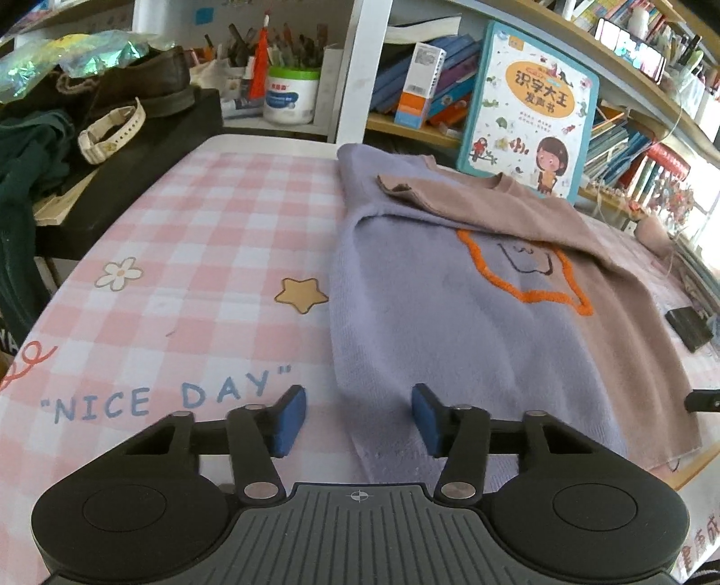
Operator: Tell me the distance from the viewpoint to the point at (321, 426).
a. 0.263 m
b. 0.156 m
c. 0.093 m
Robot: b. 0.156 m
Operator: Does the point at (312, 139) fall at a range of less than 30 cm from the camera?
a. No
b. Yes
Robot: a. No
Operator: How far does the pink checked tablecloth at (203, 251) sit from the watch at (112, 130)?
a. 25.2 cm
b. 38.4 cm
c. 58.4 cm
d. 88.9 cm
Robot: a. 25.2 cm
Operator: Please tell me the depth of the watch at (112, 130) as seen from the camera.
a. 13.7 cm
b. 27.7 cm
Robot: b. 27.7 cm
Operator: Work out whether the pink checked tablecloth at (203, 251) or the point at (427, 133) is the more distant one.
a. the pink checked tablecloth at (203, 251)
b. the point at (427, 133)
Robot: b. the point at (427, 133)
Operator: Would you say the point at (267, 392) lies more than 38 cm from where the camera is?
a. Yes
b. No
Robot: b. No
